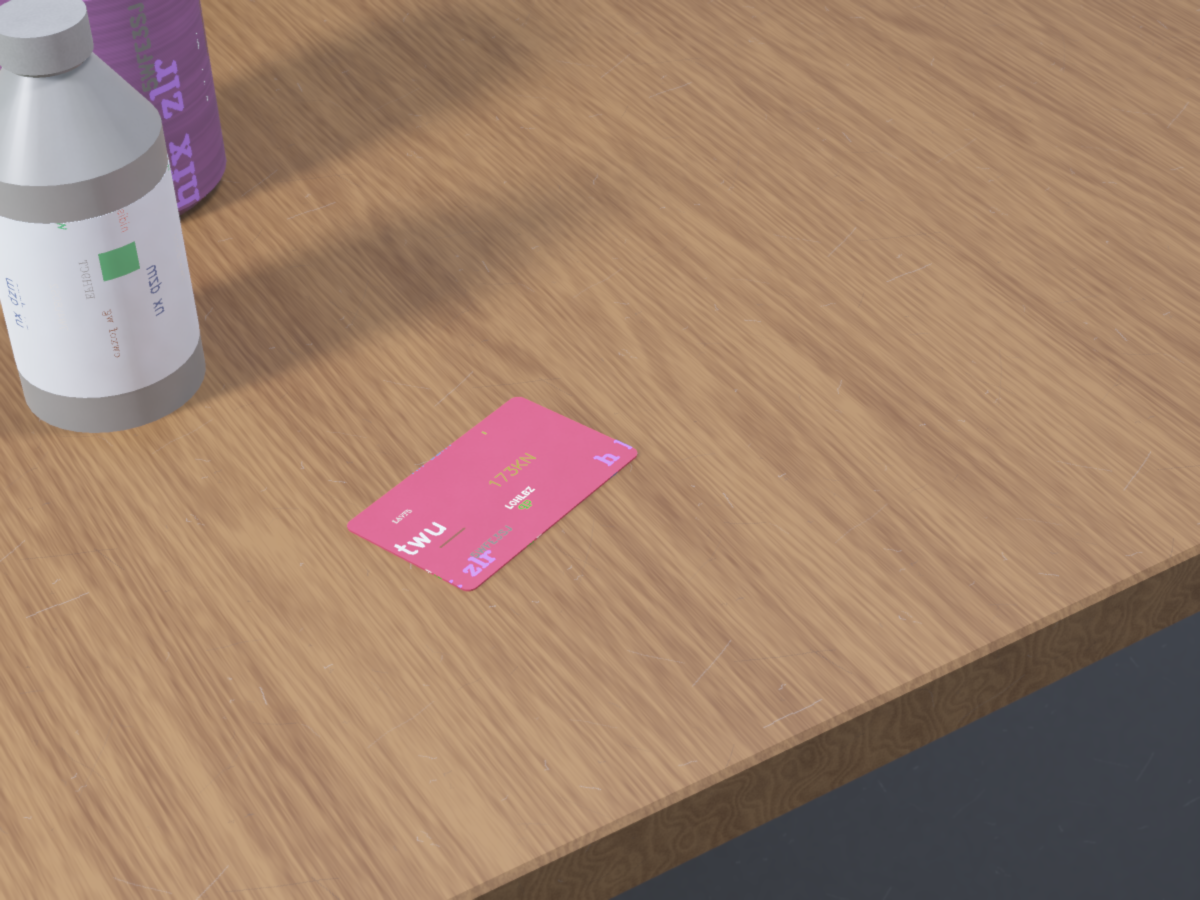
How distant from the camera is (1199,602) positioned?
2.393ft

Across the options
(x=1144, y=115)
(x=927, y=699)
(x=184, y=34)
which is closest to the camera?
(x=927, y=699)

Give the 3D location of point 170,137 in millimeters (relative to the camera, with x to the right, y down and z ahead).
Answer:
(-161, -117, 863)

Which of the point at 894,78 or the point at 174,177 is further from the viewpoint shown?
the point at 894,78

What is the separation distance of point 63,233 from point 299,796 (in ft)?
0.677

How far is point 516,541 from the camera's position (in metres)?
0.728

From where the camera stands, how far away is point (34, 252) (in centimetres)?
73.9

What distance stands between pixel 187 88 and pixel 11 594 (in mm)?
231

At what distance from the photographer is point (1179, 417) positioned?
2.511 ft

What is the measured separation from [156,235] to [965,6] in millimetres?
407

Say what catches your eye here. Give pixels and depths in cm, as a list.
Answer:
- card (492, 493): 74.8 cm

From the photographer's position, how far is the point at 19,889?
624 mm

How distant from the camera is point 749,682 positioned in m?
0.675

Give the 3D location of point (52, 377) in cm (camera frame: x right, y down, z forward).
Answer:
(-18.3, -2.4, 77.2)

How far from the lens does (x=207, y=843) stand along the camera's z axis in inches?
24.98

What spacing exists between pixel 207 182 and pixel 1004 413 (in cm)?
32.3

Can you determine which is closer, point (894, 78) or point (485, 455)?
point (485, 455)

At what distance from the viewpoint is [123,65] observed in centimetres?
83.6
